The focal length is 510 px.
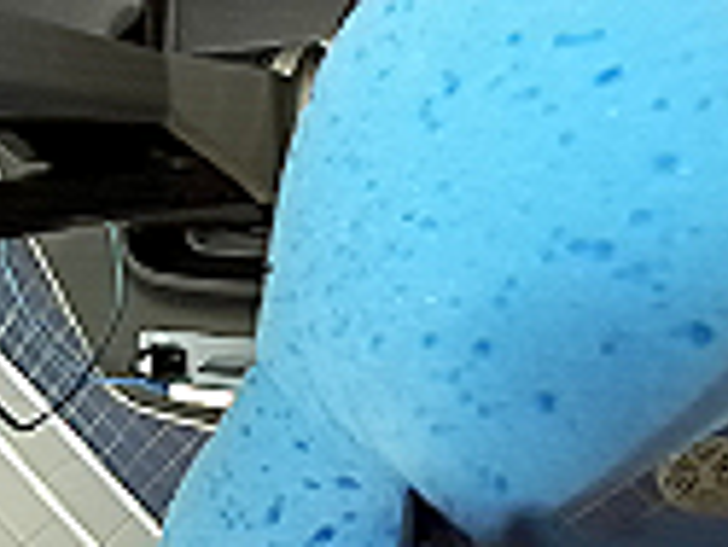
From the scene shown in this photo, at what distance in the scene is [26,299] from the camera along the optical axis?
36.89 inches

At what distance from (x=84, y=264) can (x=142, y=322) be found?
77 mm

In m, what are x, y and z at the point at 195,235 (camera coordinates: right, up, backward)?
(-0.157, 0.035, -0.473)

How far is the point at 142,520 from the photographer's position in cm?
103.0

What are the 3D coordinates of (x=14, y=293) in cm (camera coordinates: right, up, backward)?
(-64.9, -3.8, -94.1)

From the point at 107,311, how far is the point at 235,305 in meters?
0.134

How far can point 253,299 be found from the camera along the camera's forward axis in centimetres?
42.3

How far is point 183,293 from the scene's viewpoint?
438 mm

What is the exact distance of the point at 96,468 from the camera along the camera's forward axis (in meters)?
1.020

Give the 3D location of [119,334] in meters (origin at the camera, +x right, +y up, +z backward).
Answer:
(-0.225, -0.057, -0.467)

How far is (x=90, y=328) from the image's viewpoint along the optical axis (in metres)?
0.478

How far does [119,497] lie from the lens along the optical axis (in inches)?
40.36

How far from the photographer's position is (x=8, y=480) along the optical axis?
91.2 cm

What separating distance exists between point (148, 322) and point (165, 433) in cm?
57.1

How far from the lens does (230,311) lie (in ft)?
1.408
